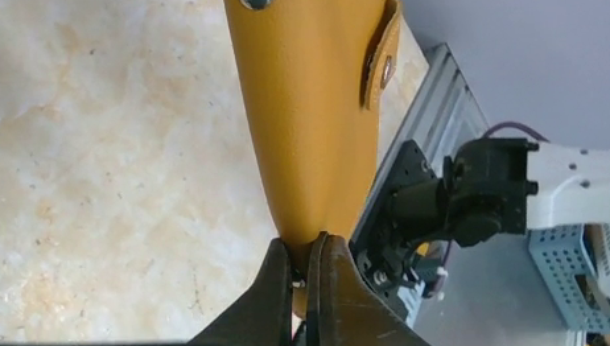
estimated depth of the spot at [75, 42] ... 36.6 cm
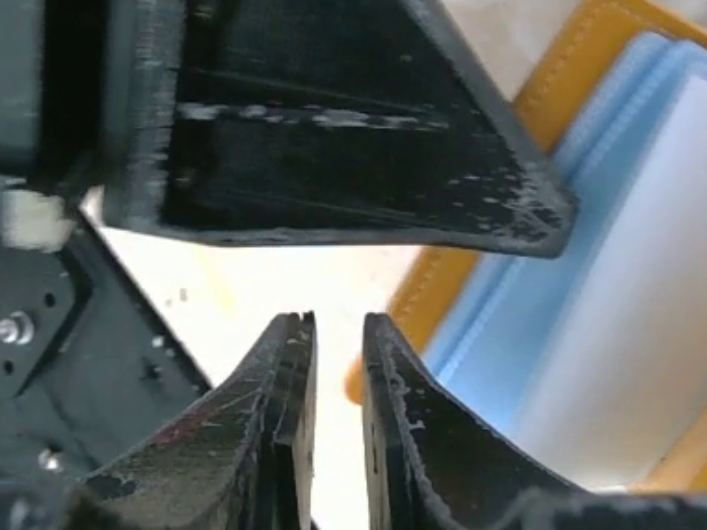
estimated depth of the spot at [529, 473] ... 8.0 cm
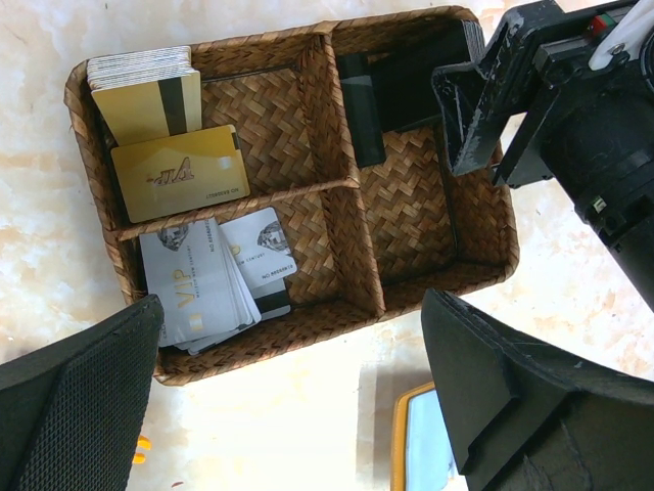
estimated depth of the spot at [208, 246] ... 31.4 cm
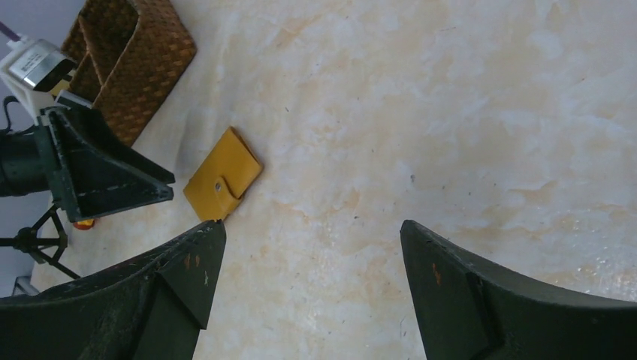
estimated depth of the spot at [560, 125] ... 21.9 cm
